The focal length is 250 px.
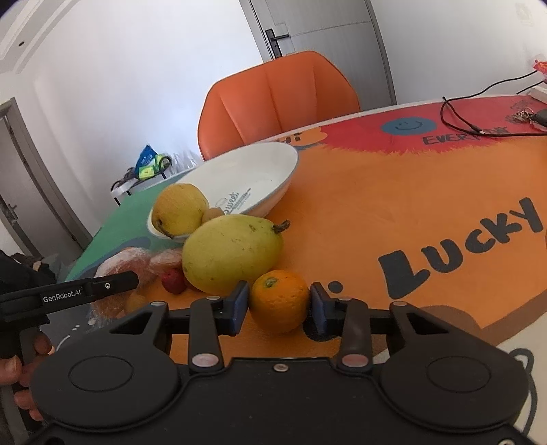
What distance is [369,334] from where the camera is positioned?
69 millimetres

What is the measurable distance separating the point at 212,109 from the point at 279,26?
1240 millimetres

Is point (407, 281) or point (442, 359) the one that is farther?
point (407, 281)

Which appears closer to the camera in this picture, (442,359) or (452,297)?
(442,359)

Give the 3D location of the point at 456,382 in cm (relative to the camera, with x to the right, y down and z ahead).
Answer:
(4.1, 3.6, 4.0)

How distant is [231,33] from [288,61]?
3.875ft

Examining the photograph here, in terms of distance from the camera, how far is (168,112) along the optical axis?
1.723 m

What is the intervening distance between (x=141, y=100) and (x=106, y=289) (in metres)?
2.064

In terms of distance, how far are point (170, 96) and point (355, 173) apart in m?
1.897

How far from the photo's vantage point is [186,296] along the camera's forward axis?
218 millimetres

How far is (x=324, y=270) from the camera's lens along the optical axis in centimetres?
19.2

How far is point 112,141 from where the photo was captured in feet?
6.006

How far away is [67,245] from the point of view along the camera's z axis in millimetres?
2191

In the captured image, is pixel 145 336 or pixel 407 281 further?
pixel 407 281

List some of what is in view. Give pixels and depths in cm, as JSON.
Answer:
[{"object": "bowl", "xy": [260, 171], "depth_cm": 34.0}, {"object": "mango", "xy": [232, 255], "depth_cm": 16.8}]

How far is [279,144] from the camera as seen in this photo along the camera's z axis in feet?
1.077

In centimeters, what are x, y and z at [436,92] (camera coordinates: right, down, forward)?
(82.2, -70.4, 102.2)

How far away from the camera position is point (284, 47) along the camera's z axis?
1457 mm
